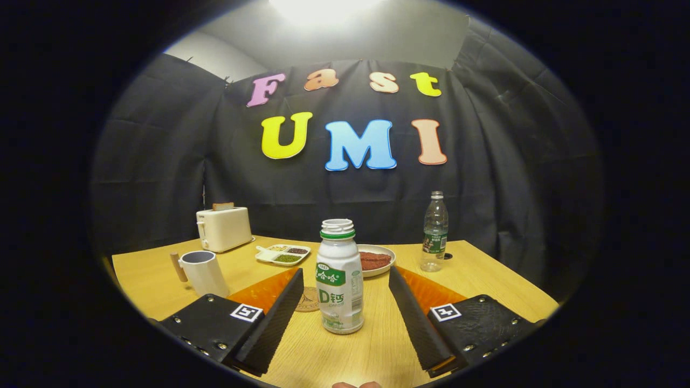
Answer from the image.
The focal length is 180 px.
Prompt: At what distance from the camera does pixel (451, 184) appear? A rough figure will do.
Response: 788 mm

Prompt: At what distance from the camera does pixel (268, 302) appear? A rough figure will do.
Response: 81 mm

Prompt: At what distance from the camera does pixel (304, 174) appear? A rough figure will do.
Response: 868 mm

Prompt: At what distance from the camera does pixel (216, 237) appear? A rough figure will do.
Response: 481 mm

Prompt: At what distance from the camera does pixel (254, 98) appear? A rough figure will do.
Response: 943 mm

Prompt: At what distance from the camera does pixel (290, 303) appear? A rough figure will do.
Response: 99 mm

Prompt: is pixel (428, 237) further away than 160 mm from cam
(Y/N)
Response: Y

